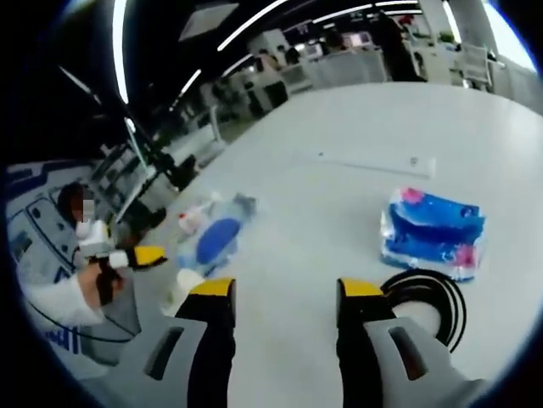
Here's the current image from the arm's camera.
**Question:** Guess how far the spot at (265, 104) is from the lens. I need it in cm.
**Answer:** 333.5 cm.

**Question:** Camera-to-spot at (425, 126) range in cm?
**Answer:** 29.0 cm.

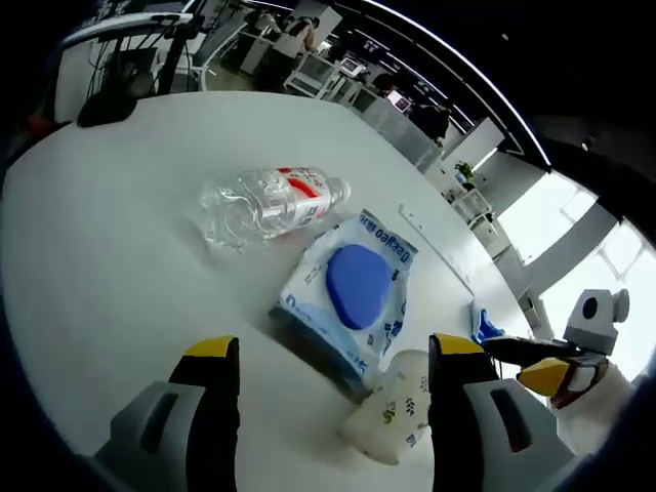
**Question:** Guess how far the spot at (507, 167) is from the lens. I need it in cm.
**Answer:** 376.3 cm.

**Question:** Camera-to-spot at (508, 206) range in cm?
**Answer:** 320.4 cm.

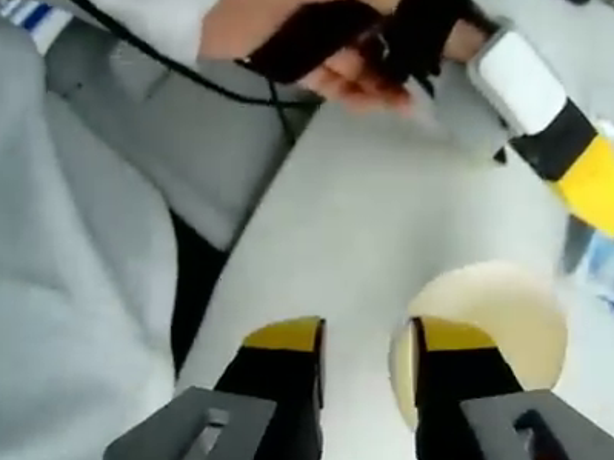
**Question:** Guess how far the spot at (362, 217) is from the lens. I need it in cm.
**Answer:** 21.2 cm.

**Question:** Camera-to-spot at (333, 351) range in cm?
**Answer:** 18.7 cm.

